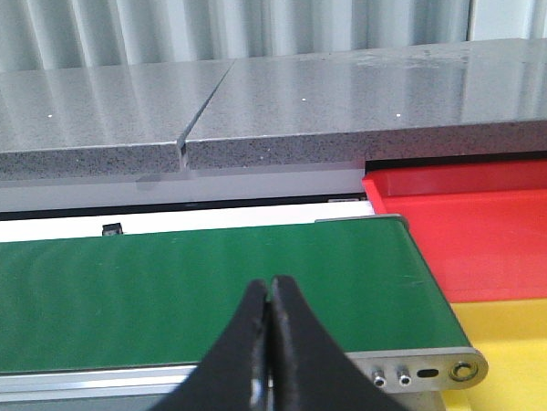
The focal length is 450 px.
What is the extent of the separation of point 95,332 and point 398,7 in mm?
972

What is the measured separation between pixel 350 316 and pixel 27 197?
475 millimetres

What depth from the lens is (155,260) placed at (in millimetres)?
352

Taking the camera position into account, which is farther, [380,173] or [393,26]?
[393,26]

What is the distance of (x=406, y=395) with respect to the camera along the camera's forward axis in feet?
0.882

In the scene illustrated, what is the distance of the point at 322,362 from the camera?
7.6 cm

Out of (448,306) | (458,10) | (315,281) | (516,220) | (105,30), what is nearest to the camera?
(448,306)

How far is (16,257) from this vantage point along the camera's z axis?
1.216 ft

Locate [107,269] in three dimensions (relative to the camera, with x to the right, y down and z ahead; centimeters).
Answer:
(-12.8, 4.9, 34.6)

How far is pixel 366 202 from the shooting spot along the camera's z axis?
1.837ft

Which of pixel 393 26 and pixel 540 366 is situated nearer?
pixel 540 366

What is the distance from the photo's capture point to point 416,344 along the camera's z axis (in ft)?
0.849

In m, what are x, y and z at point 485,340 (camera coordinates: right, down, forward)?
(0.158, 0.100, 0.343)

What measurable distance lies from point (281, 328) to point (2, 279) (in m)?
0.330

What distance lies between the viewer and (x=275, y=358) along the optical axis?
0.091 meters

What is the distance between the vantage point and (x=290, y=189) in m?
0.569

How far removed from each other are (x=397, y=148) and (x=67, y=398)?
1.344 feet

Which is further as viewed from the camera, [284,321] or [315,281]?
[315,281]

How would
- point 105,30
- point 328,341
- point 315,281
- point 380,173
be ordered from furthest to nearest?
point 105,30
point 380,173
point 315,281
point 328,341

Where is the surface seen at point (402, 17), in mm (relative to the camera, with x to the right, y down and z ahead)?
(290, -422, 1007)

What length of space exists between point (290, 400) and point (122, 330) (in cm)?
24.5

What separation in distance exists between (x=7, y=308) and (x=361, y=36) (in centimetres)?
96.6

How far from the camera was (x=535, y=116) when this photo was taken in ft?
1.689
